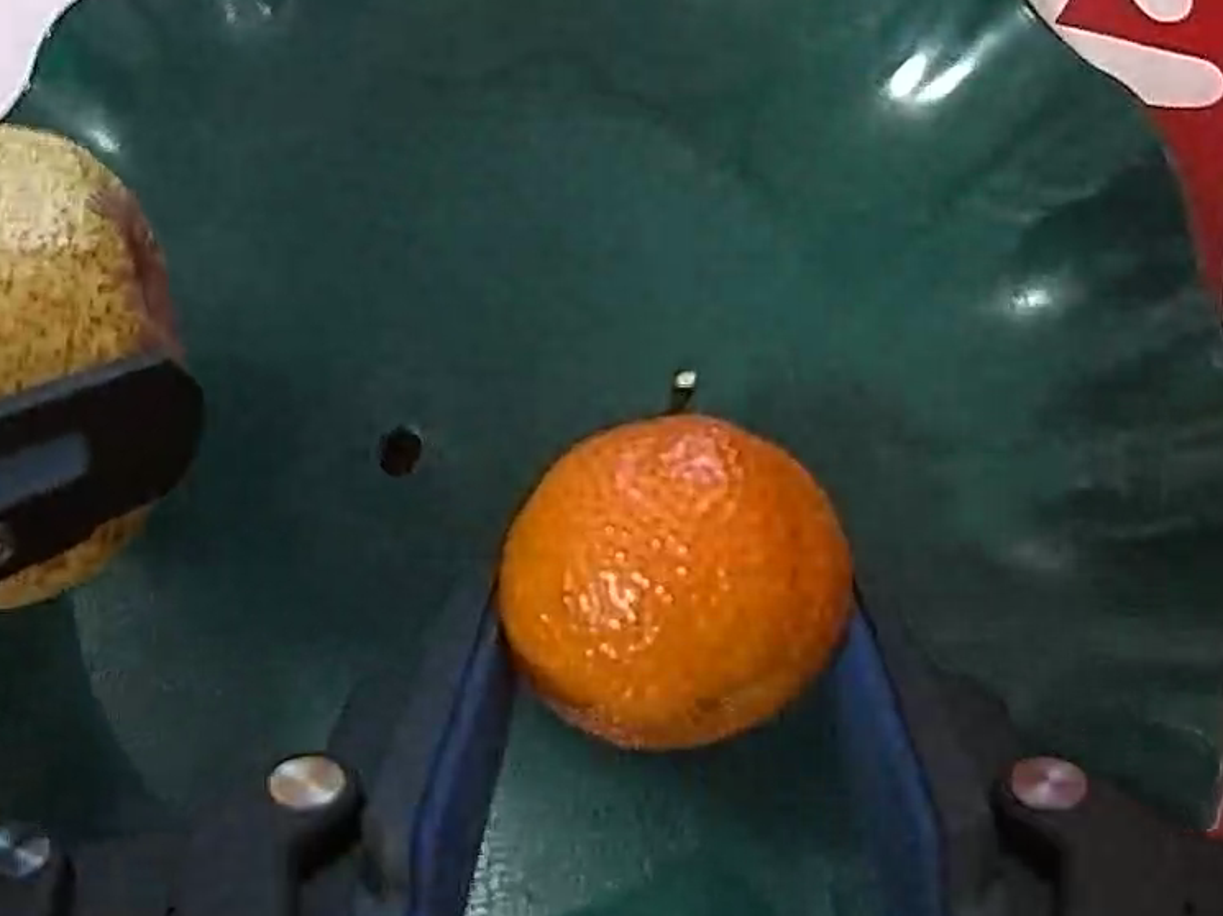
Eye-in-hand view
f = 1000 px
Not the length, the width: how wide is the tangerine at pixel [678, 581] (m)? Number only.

0.038

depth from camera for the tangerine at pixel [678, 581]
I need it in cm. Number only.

9.8

